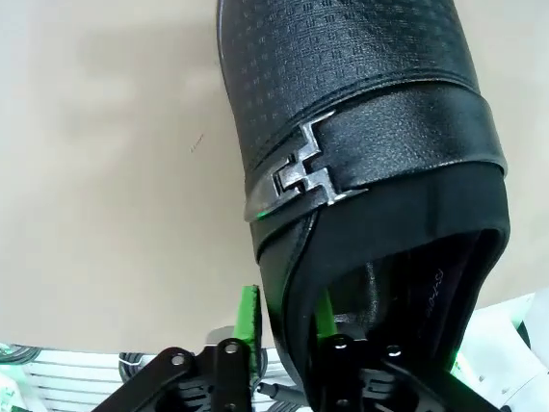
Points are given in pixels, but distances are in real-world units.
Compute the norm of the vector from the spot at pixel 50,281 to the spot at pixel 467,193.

Around 20.0 cm

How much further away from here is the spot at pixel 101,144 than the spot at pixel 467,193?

Around 6.5 cm

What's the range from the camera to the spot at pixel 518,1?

Around 14.7 cm

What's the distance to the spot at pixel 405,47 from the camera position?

Around 8.3 cm

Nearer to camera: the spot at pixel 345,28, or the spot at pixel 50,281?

The spot at pixel 345,28

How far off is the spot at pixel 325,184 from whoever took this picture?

Around 8.5 cm

